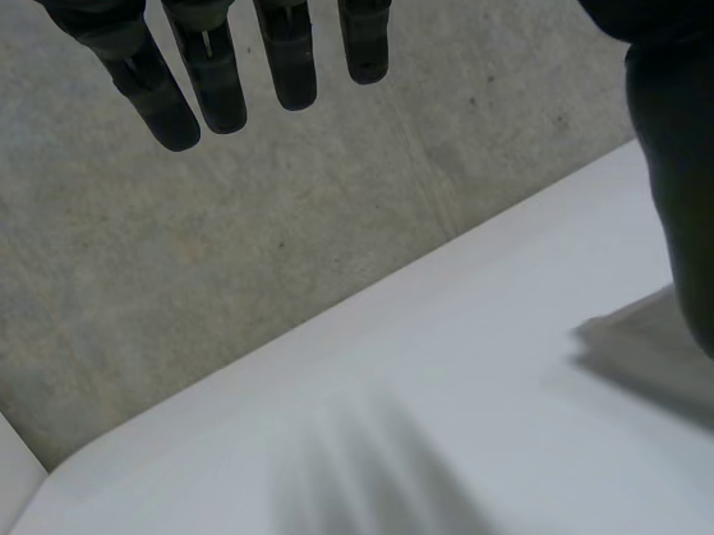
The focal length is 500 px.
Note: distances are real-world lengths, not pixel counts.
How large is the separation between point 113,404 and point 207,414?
0.165 m

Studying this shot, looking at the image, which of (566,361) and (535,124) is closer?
(566,361)

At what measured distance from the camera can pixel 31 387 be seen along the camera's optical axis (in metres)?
0.575

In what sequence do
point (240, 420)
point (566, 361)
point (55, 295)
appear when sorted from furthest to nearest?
point (55, 295)
point (240, 420)
point (566, 361)

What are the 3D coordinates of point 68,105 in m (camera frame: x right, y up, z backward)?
(-0.310, 0.174, -0.548)

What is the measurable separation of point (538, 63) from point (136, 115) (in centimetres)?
51.4

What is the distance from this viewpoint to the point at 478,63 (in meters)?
0.649

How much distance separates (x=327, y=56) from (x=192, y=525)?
508mm

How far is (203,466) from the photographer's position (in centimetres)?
40.8

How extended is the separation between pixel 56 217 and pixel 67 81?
14.7 cm

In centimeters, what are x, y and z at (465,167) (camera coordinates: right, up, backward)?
(14.5, 13.3, -66.4)

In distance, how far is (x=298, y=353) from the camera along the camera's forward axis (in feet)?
1.797

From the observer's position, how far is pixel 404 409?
1.154 ft

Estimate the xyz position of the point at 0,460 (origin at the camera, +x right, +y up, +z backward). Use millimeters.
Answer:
(-360, -195, -516)

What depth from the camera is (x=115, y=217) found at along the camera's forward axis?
0.573 m

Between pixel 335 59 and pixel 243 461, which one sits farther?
pixel 335 59

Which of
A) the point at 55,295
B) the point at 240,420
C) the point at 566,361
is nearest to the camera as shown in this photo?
the point at 566,361

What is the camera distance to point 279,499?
0.323 metres

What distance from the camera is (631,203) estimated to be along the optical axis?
512 mm

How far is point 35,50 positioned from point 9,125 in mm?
83

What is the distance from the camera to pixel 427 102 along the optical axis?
2.101ft

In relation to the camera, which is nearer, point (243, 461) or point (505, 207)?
point (243, 461)

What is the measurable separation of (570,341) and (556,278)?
104 millimetres
